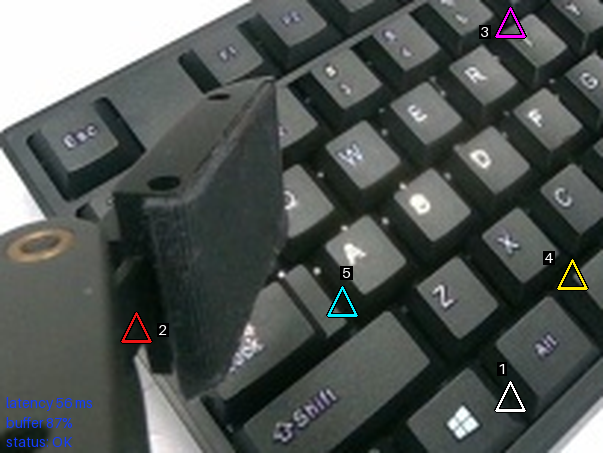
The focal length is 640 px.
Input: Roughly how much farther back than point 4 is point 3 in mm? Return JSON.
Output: {"result_mm": 28}
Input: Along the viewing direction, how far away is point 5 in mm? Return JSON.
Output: {"result_mm": 137}
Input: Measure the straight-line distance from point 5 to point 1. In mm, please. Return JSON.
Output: {"result_mm": 40}
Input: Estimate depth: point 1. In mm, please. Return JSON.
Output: {"result_mm": 129}
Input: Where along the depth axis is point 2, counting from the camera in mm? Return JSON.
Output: {"result_mm": 80}
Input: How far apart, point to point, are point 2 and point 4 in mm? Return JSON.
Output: {"result_mm": 95}
